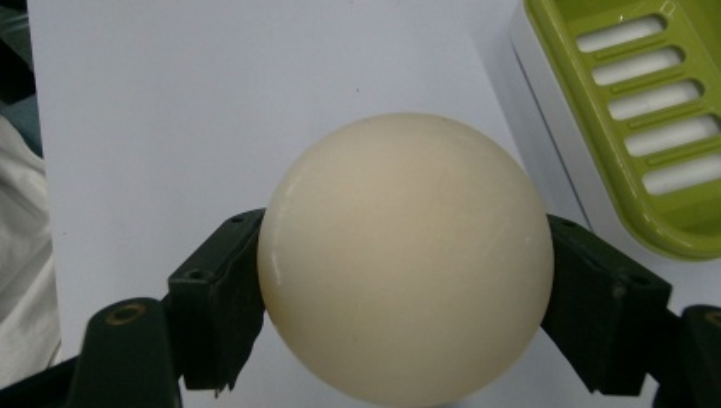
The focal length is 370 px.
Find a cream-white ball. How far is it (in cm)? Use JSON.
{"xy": [407, 250], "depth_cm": 7.3}
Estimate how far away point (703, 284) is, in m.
0.15
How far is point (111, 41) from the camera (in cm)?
19.9
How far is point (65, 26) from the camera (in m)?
0.20
